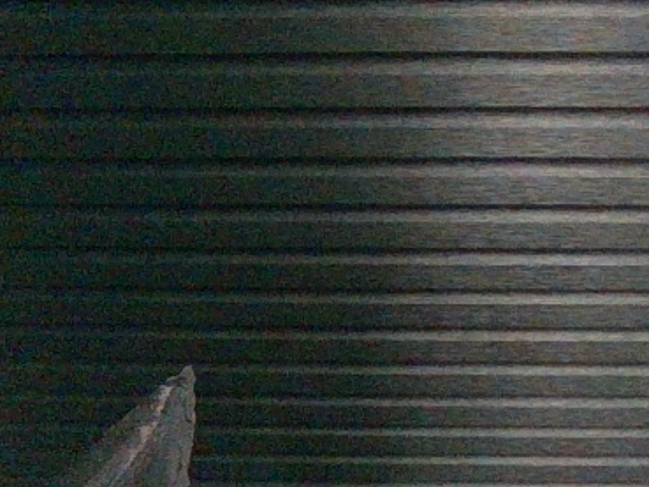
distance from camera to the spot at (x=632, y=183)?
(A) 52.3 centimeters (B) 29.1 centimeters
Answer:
B
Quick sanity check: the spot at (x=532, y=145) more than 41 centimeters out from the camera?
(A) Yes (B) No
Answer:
B
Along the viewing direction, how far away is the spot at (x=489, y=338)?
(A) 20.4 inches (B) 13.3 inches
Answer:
B
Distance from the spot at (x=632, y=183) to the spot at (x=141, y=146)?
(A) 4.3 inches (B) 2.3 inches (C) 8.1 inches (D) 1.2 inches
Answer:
C
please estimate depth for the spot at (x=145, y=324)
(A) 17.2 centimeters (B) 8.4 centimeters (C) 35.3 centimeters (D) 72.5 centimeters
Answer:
C
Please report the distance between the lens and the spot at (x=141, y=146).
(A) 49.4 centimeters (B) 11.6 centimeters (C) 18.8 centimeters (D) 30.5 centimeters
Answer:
D
